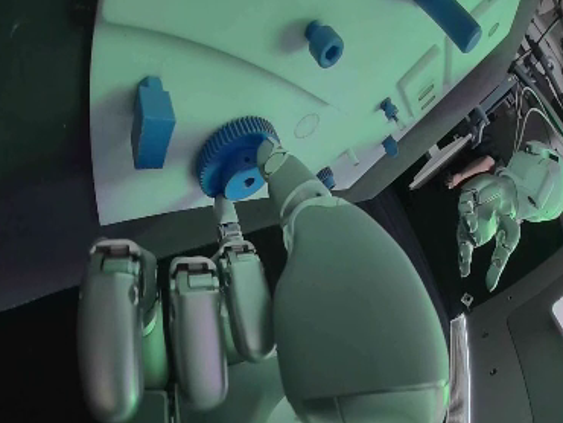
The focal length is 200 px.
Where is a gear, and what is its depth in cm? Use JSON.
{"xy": [235, 160], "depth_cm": 11.7}
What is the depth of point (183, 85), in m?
0.076
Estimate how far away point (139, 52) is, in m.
0.054
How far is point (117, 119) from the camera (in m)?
0.068
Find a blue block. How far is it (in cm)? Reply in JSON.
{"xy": [151, 124], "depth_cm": 5.8}
